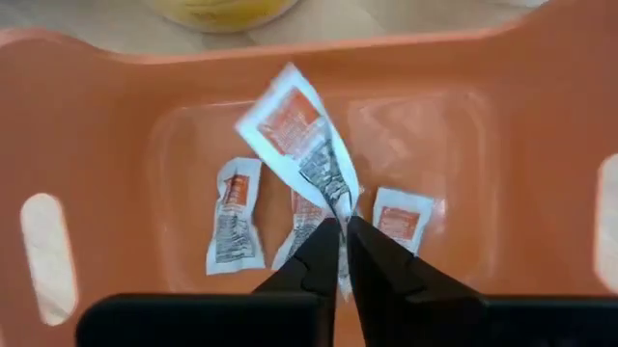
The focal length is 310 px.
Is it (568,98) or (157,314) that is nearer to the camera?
(157,314)

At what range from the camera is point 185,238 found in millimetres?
168

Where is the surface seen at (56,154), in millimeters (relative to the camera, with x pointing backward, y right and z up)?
(-111, -91, 7)

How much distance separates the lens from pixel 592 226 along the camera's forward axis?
113 millimetres

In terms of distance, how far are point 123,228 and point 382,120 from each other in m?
0.134

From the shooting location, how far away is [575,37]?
3.78 inches

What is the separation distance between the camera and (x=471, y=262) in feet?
0.541

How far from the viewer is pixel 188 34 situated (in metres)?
0.154

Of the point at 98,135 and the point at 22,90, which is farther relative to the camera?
the point at 98,135

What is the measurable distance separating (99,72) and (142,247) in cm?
8.8

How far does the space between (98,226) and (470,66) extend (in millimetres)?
175

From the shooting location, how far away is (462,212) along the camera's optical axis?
16.1 centimetres

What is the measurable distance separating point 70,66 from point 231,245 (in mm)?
103

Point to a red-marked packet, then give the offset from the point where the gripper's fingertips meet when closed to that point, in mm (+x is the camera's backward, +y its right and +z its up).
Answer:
(300,135), offset (3, -14, 32)

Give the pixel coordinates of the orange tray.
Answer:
(87,115)

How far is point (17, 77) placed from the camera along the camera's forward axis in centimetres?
9.0

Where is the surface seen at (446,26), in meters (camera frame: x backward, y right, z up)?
(-0.149, 0.065, 0.071)

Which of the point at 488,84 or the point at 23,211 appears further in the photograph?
the point at 488,84

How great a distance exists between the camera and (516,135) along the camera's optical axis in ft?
0.481
